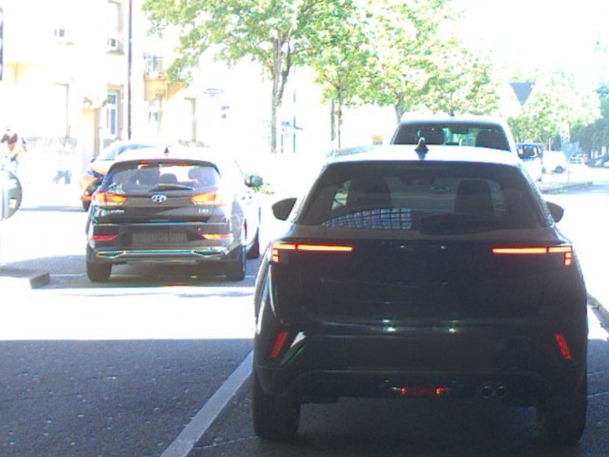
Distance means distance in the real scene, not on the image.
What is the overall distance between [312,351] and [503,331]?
36.8 inches

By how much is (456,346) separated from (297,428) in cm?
90

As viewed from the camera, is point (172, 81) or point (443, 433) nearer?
point (443, 433)

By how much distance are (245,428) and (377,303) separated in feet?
4.65

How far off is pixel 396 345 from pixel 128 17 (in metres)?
51.7

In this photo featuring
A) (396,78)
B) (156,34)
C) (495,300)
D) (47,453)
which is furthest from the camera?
(396,78)

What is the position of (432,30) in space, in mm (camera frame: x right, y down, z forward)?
(6828, -10100, 71972)

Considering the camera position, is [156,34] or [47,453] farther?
[156,34]

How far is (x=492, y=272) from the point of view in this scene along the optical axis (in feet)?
21.3

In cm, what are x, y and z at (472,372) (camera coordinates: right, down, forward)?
(81, 66, 651)

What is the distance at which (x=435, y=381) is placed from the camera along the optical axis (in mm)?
6469

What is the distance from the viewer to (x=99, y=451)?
7070mm

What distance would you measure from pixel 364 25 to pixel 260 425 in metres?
46.8

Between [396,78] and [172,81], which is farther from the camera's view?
[396,78]

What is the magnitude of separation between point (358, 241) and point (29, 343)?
517cm

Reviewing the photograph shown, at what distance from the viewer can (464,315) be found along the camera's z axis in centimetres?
646

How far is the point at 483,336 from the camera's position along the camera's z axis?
6459 millimetres

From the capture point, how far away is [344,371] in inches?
260

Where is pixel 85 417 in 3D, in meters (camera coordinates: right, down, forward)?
(-1.23, 1.01, 7.95)

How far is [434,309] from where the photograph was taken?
651 centimetres

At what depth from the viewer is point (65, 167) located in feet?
170

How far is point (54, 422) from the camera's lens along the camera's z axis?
7849mm

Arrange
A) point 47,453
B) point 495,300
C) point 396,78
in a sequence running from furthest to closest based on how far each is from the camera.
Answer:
point 396,78 → point 47,453 → point 495,300
